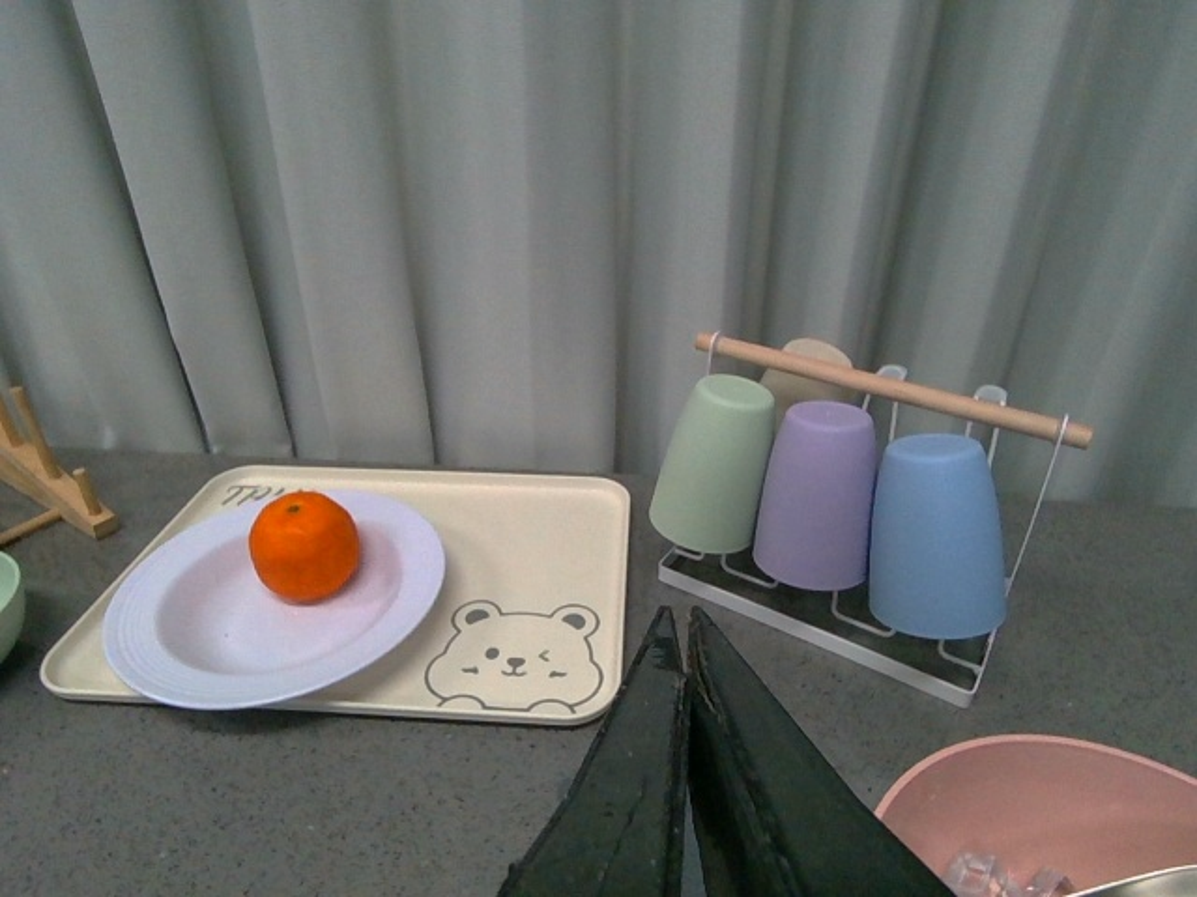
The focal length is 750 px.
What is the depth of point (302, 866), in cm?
37.2
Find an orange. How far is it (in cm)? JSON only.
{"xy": [305, 544], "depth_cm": 50.6}
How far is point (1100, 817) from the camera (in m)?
0.33
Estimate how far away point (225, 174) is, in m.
0.60
